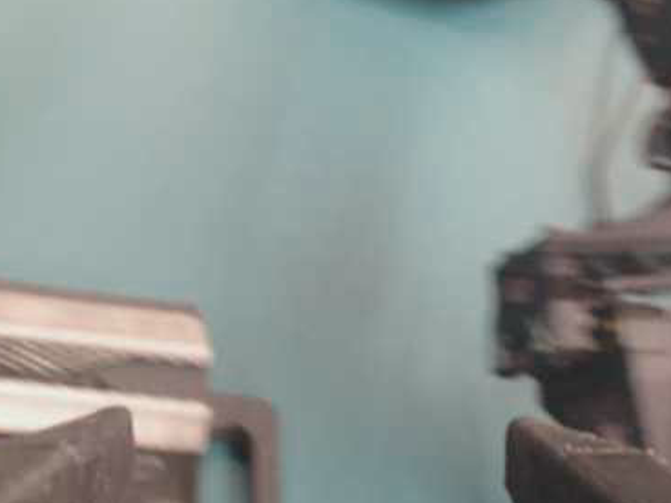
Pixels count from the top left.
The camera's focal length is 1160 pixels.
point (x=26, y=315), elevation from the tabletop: 5.4 cm
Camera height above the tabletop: 31.0 cm
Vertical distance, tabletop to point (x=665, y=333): 9.9 cm
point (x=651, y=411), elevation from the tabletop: 8.9 cm
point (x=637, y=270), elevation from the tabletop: 10.5 cm
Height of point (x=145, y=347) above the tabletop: 5.4 cm
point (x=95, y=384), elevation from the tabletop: 5.1 cm
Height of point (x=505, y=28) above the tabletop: 0.0 cm
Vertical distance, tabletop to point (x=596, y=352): 8.2 cm
